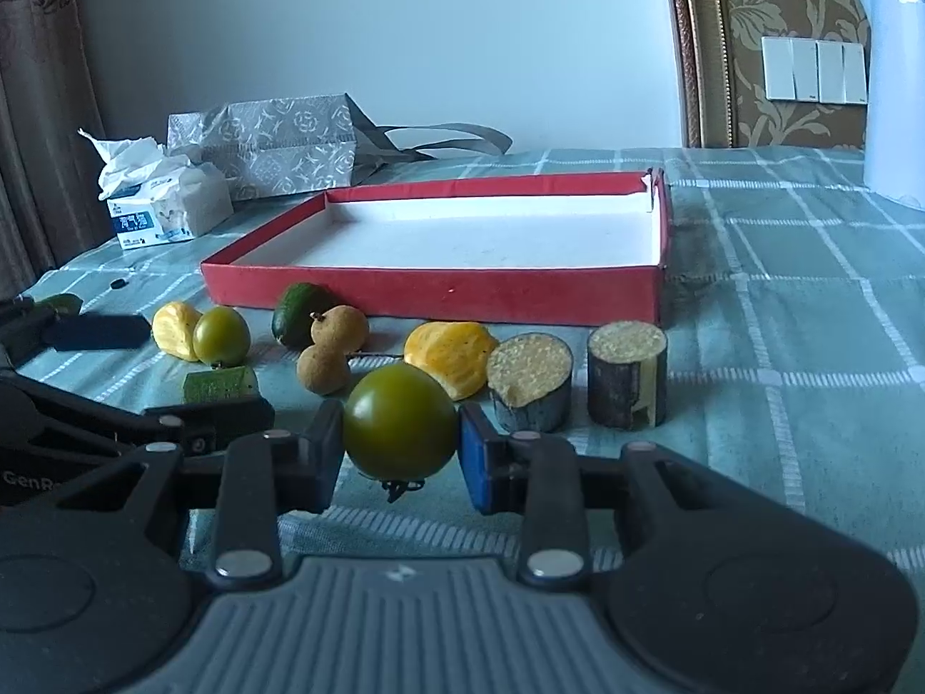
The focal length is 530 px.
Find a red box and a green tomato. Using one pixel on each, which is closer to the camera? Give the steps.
Red box: at (574, 250), depth ≈ 36.3 cm
Green tomato: at (400, 421), depth ≈ 12.3 cm
Depths: 12.3 < 36.3
Closer to the camera: green tomato
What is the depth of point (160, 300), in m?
0.432
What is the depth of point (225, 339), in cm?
29.6
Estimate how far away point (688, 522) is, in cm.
5.9
